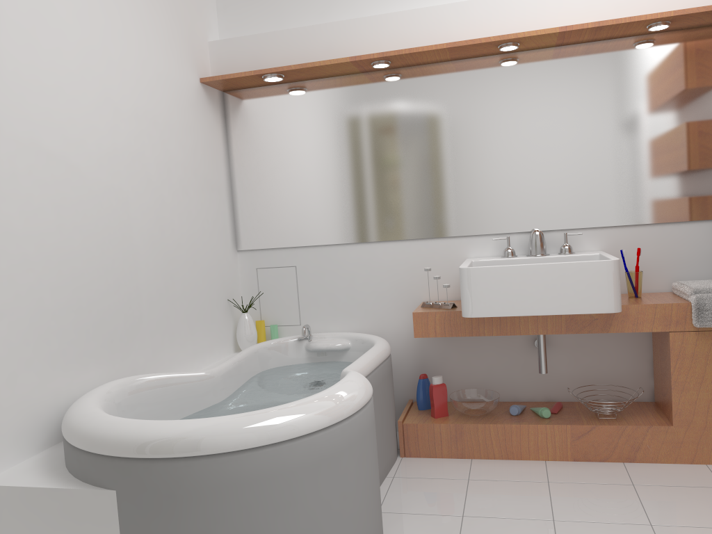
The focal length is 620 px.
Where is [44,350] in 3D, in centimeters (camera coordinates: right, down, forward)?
(-103, 28, 203)

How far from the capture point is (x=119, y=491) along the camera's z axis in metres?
1.64

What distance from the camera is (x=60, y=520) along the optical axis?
5.57ft

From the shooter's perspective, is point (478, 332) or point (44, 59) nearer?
point (44, 59)

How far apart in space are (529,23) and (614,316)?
1.40m

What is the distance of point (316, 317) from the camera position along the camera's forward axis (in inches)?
135

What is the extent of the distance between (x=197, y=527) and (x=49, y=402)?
0.77 metres

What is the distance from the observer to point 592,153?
2.99m

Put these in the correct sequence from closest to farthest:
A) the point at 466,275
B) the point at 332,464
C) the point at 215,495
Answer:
the point at 215,495, the point at 332,464, the point at 466,275

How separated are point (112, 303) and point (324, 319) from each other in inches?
50.7

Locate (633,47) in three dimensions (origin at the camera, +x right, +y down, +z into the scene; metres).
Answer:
(1.31, -1.03, 2.90)

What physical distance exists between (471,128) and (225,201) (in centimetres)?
137

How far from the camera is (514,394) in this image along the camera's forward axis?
3.19m

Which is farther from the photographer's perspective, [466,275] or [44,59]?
[466,275]

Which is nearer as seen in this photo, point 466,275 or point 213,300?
point 466,275

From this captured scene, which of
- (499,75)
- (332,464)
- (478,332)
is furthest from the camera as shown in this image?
(499,75)

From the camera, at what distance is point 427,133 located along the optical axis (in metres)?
3.17

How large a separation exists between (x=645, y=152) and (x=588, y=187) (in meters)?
0.30

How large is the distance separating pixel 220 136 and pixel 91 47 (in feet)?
3.46

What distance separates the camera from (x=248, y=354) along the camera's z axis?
300 centimetres

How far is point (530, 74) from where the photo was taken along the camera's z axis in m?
3.03

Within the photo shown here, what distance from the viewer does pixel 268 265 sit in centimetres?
346

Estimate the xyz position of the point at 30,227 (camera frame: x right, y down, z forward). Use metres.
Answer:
(-1.06, -0.13, 2.00)
